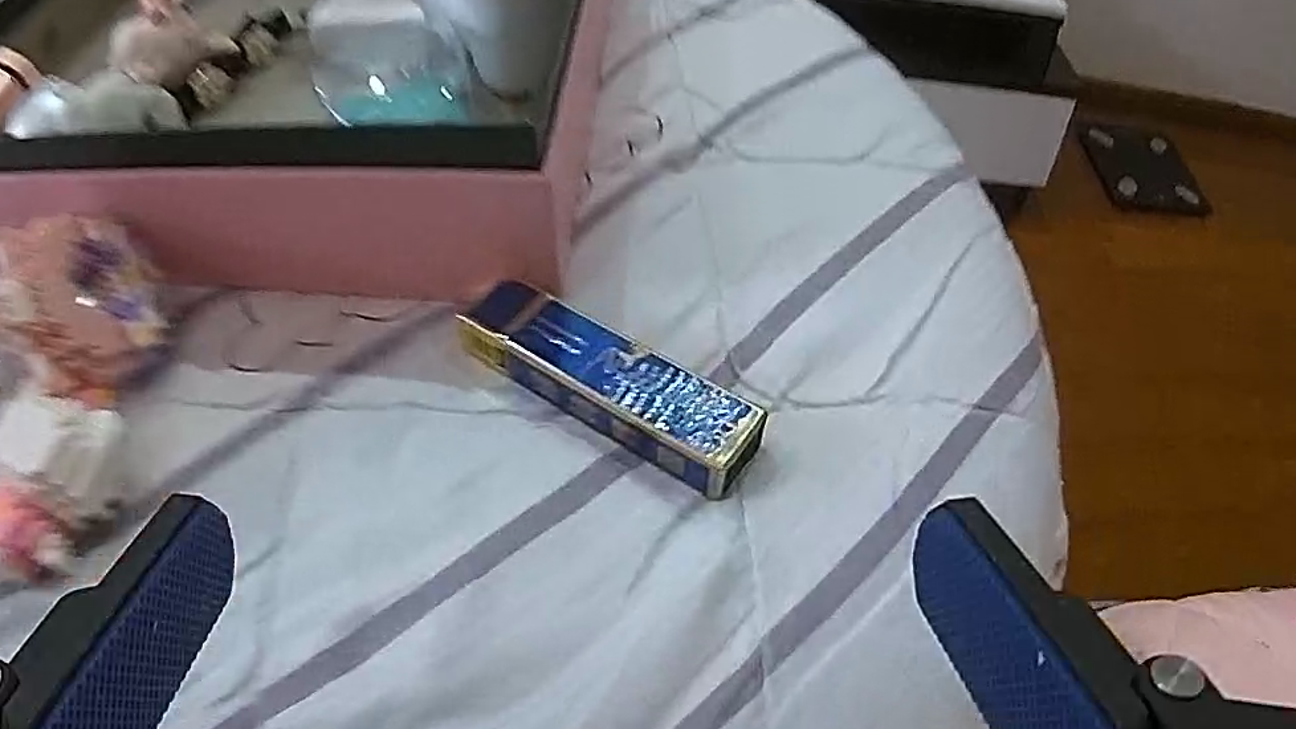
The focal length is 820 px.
With the pink bin located at x=227, y=216 as the goal, is the required motion of the blue box located at x=618, y=389 to the left or to the right in the image? Format: JSON
Answer: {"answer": "left"}
Using the pink bin located at x=227, y=216 as the origin, is the blue box located at x=618, y=389 up or down along the image's vertical axis? Format: JSON
Answer: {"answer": "down"}
Hey, quick question: would the blue box located at x=618, y=389 be narrow enough for the gripper if the fingers open to 0.012 m? Format: JSON
Answer: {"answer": false}
